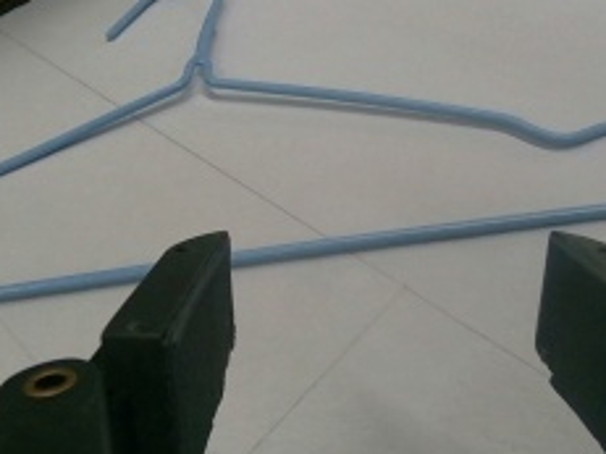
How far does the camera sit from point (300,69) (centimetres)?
25.9
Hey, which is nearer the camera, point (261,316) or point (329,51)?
point (261,316)
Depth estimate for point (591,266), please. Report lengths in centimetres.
8.2
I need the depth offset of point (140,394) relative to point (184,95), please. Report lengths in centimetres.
-18.9
